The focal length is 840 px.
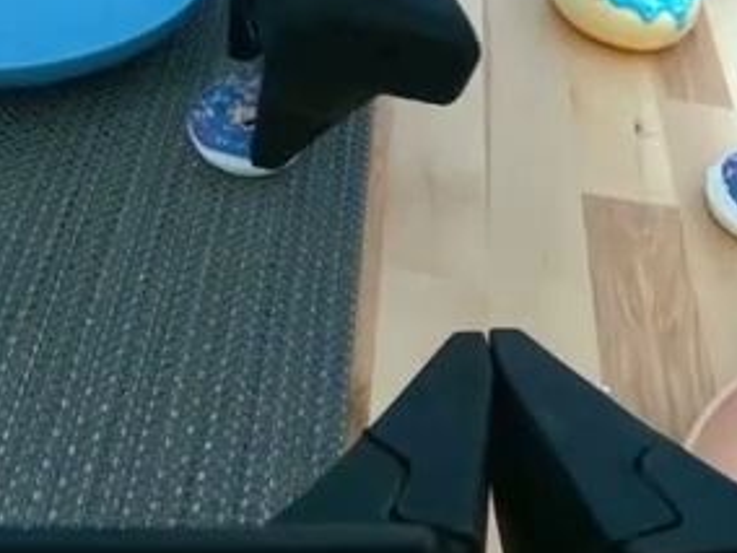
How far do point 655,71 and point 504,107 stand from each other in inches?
3.82

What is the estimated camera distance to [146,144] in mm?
356

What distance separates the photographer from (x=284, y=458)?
287 millimetres

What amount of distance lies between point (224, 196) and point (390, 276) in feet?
0.248

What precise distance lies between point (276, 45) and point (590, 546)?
0.191 m

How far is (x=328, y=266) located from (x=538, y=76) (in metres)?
0.165

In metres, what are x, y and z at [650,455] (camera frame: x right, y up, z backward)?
(0.024, -0.015, -0.070)

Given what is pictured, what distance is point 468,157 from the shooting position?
37.9 cm

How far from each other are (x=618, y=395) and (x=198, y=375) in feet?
0.513

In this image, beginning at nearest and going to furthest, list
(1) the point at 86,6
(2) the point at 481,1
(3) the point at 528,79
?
(1) the point at 86,6 → (3) the point at 528,79 → (2) the point at 481,1

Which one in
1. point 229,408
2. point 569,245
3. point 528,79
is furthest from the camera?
point 528,79

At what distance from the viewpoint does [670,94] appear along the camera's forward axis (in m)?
0.426

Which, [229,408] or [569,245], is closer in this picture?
[229,408]

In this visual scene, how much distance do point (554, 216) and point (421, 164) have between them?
0.206 ft

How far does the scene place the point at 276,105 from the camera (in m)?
0.291

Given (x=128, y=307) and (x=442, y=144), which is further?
(x=442, y=144)

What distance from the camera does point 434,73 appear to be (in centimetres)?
24.3

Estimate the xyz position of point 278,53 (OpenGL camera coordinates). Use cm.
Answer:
(-2.5, 6.2, -23.1)

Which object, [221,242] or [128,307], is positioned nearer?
[128,307]

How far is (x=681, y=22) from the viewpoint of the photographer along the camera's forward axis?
43.0cm

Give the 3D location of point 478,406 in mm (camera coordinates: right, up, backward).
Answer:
(11, -12, -82)

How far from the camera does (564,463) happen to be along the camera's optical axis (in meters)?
0.070

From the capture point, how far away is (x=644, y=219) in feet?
1.226
